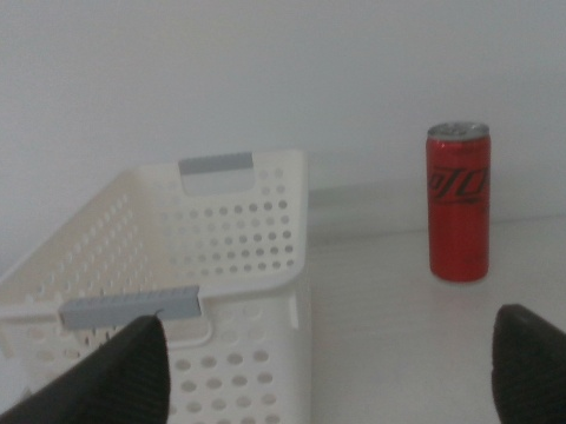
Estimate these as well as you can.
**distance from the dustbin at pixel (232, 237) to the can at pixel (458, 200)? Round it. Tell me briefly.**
About 0.23 m.

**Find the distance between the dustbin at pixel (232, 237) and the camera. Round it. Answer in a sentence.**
The camera is 0.55 m from the dustbin at pixel (232, 237).

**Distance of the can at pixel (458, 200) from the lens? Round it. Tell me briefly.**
0.46 m, roughly.

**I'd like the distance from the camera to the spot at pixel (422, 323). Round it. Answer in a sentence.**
It's 0.46 m away.

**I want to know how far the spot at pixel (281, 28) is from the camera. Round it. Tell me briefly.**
Approximately 0.55 m.

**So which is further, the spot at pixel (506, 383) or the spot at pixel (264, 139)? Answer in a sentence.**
That's the spot at pixel (264, 139).

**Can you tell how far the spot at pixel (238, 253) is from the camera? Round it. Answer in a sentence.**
I'd say 0.56 m.

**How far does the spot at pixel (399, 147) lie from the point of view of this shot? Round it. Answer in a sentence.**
It's about 0.60 m away.

